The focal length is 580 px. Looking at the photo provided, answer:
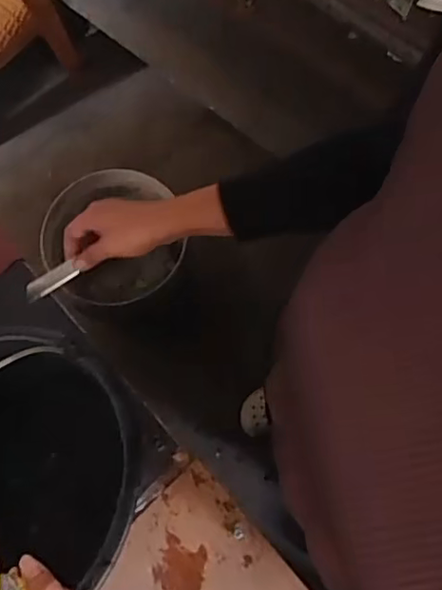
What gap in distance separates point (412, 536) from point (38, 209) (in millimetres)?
1515

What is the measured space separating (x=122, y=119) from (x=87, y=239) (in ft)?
3.691

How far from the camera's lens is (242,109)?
1.356 metres

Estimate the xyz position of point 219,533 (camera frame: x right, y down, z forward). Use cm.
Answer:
(-0.3, 28.1, 73.2)

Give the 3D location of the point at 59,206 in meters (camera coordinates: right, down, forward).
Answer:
(-0.350, -0.196, 1.222)

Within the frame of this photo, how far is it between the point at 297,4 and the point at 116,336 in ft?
2.554

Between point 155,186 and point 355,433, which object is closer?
point 355,433

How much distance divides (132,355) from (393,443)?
103.2 cm

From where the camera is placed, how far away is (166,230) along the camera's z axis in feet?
1.867

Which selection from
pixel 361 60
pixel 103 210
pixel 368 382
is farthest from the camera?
pixel 361 60

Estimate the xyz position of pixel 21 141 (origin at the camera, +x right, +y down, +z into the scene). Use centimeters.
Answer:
(-57.1, -44.2, 159.1)

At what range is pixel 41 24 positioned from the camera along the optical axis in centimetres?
144.4

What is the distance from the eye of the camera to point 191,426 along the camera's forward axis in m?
1.409

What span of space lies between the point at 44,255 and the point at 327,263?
3.211 feet

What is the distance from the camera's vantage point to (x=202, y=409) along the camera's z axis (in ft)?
4.620

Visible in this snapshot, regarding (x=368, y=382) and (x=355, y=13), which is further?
(x=355, y=13)

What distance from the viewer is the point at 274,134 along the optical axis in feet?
4.600

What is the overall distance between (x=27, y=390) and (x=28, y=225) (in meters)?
1.020

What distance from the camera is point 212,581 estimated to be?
716mm

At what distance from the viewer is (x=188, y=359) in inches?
53.79

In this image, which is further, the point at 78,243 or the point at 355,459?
the point at 78,243

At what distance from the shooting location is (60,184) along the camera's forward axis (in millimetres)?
1638

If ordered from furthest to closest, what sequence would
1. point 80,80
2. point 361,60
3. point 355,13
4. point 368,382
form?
point 80,80 → point 361,60 → point 355,13 → point 368,382
